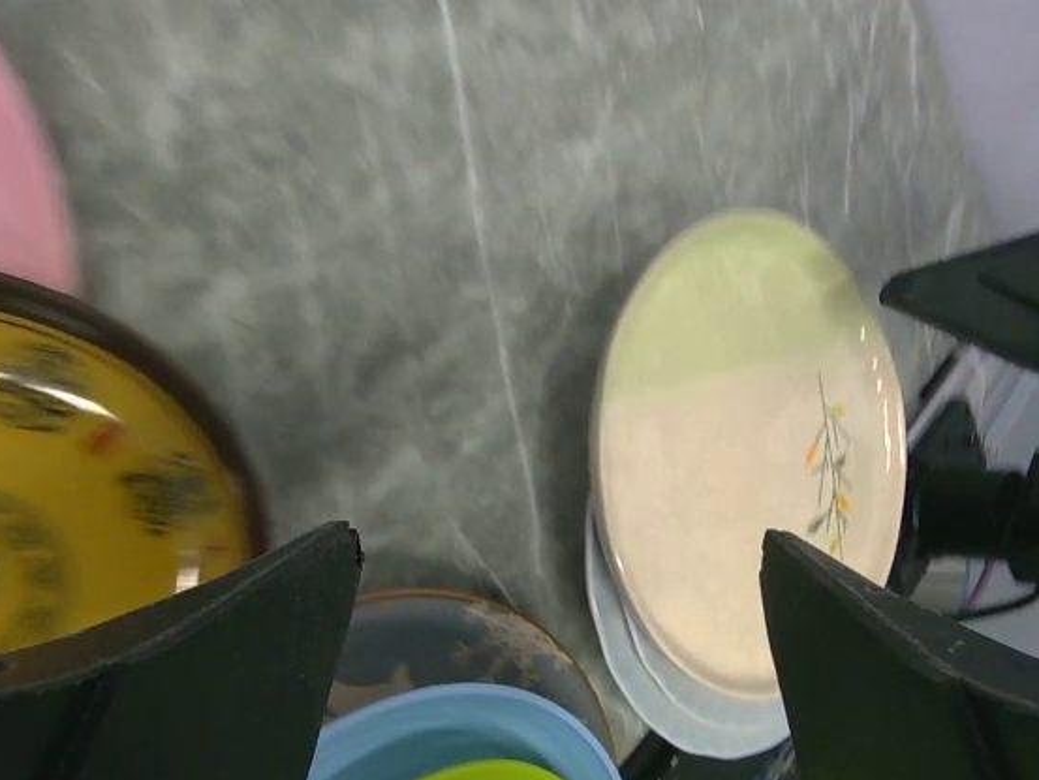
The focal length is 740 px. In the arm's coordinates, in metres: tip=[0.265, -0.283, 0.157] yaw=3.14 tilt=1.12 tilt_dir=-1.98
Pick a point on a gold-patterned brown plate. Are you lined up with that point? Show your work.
Gold-patterned brown plate: pixel (124, 502)
Where the gripper would land if lowered straight down: (322, 531)
Offset right in the image ≈ -0.064 m
Offset up in the image ≈ 0.008 m
Image right, in the arm's axes = (cos(yaw), sin(yaw)) = (cos(3.14), sin(3.14)) = (-1.000, 0.002)
Image up, in the arm's axes = (-sin(yaw), cos(yaw)) = (-0.002, -1.000)
Move = offset right × image right + offset up × image up = -0.064 × (-1.000, 0.002) + 0.008 × (-0.002, -1.000) = (0.064, -0.008) m
Goal = tip + move = (0.265, -0.283) + (0.064, -0.008) = (0.329, -0.291) m
Distance to move = √(0.064² + (-0.008)²) = 0.064 m
Lined up (within 0.02 m)? 0.064 ≥ 0.02, so no
